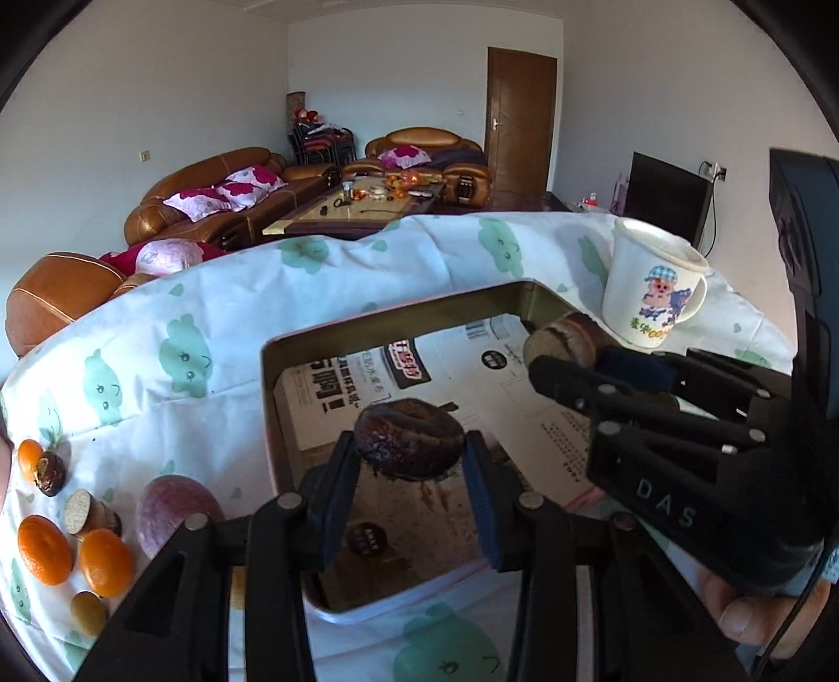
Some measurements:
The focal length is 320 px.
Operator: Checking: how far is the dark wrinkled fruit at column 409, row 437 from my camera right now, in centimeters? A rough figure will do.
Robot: 9 centimeters
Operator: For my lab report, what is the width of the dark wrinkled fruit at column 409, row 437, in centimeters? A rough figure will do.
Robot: 3 centimeters
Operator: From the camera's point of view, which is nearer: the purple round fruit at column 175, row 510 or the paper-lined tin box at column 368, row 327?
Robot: the purple round fruit
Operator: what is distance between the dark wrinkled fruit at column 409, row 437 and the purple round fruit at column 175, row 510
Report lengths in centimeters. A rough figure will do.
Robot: 11 centimeters
